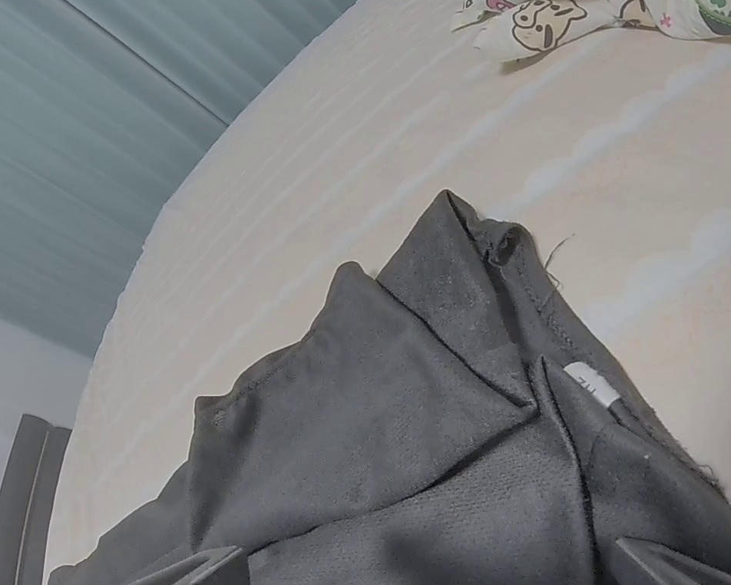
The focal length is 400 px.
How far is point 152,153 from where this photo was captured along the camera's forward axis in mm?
1534

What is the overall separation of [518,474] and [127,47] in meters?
1.75

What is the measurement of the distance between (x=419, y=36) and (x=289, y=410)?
16.67 inches

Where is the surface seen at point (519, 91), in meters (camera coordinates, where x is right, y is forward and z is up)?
(0.090, 0.223, 0.125)

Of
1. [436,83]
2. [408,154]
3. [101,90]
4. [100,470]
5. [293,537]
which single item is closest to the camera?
[293,537]

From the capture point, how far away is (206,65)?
4.441ft

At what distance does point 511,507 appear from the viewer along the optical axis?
92 millimetres

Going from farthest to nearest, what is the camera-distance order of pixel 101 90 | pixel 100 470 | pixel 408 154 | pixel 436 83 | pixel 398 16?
pixel 101 90 > pixel 398 16 > pixel 100 470 > pixel 436 83 > pixel 408 154

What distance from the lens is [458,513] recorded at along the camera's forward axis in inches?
3.96

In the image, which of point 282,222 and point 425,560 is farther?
point 282,222

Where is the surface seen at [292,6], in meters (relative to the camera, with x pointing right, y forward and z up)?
(-0.276, 1.263, 1.003)

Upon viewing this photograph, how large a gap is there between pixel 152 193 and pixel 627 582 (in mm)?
1933

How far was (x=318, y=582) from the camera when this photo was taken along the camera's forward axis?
0.12 metres

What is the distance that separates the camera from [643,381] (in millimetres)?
97

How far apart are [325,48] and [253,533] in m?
0.92

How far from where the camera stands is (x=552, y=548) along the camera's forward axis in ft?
0.26

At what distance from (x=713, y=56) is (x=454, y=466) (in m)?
0.22

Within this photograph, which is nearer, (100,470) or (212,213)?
(100,470)

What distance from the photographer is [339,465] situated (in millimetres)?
137

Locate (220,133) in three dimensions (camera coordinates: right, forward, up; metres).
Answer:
(-0.577, 1.528, 0.636)

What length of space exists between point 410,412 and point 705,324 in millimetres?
98

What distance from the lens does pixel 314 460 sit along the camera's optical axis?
0.15 m

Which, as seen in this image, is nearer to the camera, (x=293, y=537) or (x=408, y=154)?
(x=293, y=537)
